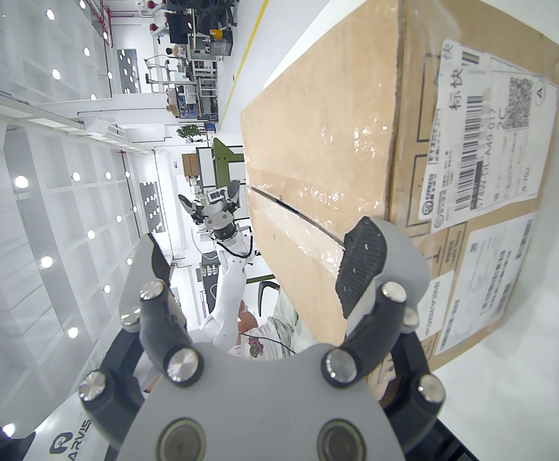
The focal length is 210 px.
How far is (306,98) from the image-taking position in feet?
0.437

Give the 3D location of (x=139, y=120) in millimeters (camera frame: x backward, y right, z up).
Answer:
(-5468, -3571, 2770)

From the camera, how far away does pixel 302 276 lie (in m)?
0.201

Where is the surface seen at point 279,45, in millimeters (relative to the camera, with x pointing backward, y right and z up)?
(-1822, 68, 1621)

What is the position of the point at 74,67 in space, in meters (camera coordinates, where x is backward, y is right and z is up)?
(-4.501, -4.738, 3.720)

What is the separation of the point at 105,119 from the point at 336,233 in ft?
24.520

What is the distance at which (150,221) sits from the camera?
22.827 feet

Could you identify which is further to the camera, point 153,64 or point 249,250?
point 153,64

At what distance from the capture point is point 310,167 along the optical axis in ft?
0.487

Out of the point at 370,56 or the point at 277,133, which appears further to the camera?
the point at 277,133

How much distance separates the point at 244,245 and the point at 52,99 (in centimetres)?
675.8

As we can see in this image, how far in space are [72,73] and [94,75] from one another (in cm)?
77.3

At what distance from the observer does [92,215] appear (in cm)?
535.8

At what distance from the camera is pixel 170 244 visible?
6.772 meters

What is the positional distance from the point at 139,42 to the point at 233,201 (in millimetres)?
7450

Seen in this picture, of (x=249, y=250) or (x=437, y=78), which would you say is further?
(x=249, y=250)

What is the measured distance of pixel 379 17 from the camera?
7.7 cm

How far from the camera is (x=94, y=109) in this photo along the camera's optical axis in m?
5.156

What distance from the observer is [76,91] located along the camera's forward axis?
4721 mm

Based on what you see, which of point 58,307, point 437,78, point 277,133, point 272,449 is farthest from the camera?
point 58,307

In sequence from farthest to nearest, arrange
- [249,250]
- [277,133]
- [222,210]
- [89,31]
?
[89,31]
[249,250]
[222,210]
[277,133]

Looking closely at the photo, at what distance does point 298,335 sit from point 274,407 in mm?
831

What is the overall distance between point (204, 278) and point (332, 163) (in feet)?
22.518
